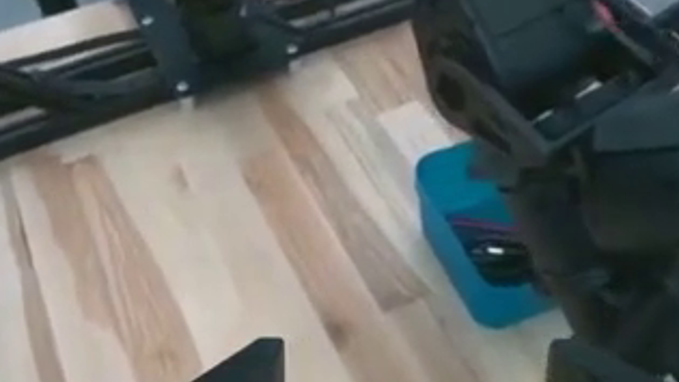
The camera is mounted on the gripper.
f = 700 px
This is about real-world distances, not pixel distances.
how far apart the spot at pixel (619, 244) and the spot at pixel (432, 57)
Approx. 114 mm

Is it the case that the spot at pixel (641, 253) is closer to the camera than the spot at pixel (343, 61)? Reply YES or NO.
YES

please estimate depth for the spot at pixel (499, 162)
Approx. 319 mm

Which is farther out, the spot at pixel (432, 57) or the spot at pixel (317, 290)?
The spot at pixel (317, 290)

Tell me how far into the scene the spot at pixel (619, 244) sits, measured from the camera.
Approx. 276 mm

